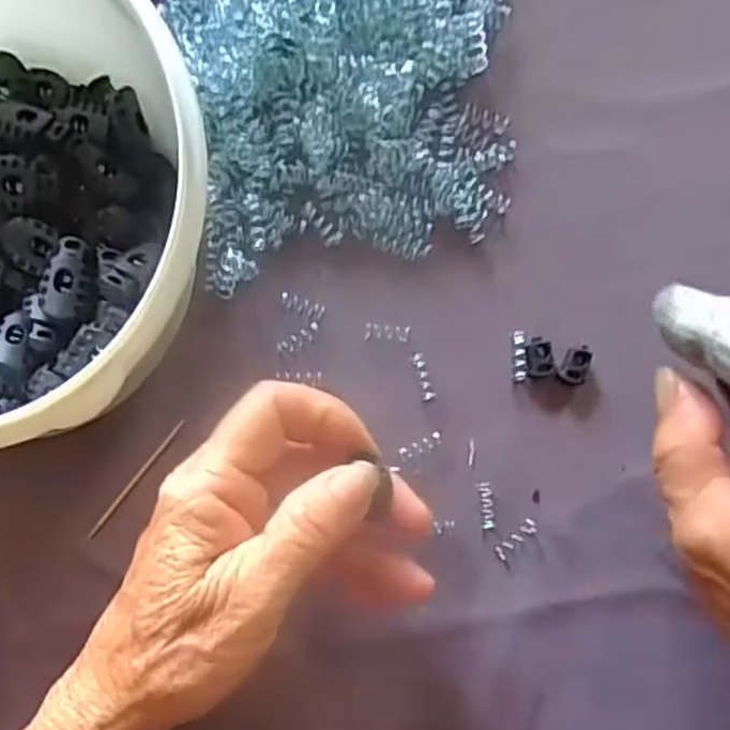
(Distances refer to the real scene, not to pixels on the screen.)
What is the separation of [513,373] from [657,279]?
0.066m

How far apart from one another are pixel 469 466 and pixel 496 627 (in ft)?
0.215

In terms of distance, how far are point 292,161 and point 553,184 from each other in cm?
10.2

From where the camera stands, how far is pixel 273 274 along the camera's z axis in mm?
302

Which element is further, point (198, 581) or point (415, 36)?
point (415, 36)

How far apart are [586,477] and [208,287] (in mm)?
168

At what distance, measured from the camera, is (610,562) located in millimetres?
290

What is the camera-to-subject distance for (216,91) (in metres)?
0.298

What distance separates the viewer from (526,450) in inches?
11.78

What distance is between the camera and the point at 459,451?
0.297 metres

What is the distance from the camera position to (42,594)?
268mm

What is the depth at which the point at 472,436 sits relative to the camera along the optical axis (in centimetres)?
29.8

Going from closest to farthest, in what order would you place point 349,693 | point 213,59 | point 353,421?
point 353,421 < point 349,693 < point 213,59

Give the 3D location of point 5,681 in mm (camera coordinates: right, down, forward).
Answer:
(-147, 128, 255)

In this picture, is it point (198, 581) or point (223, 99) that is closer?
point (198, 581)

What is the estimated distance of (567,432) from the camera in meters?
0.301

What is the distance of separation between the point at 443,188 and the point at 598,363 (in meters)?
0.091

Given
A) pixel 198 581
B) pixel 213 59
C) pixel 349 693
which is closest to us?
pixel 198 581

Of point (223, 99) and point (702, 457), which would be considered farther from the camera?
point (223, 99)

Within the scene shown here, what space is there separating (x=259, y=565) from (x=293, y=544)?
0.012 metres

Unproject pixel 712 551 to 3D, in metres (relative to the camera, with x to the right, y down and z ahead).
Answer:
(0.105, 0.061, 0.231)

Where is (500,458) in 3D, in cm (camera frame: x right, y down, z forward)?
(5.2, 4.1, 29.7)

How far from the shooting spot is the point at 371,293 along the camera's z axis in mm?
306
